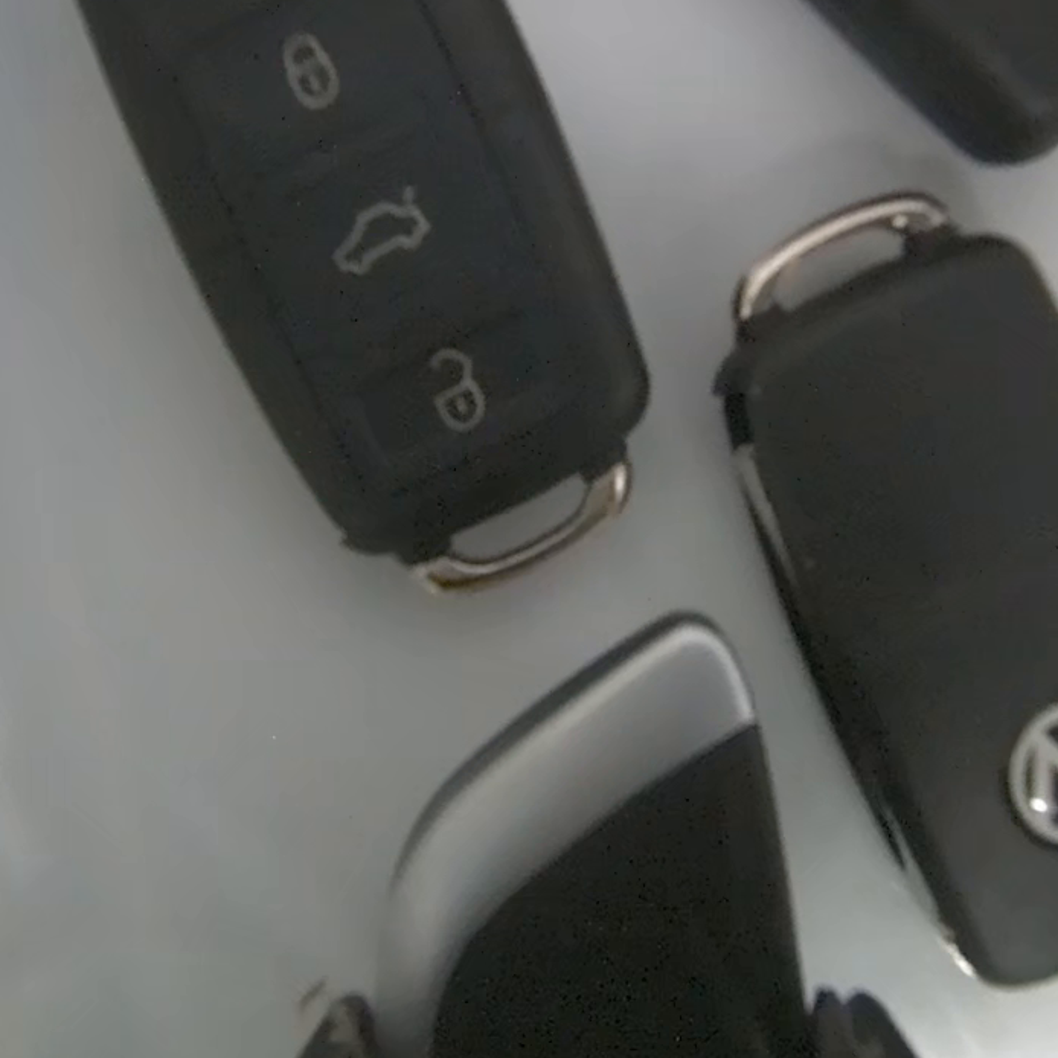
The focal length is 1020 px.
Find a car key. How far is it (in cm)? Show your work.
Location: (308, 43)
Edges: (180, 248), (540, 86)
Span in pixels = √((540 - 180)² + (248 - 86)²) = 395 px
Actual span ≈ 3.3 cm
Depth = focal length · actual span / span in pixels = 1020 · 3.3 / 395 = 8.5 cm
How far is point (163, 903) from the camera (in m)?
0.10
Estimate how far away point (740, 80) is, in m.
0.10
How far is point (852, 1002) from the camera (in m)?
0.09
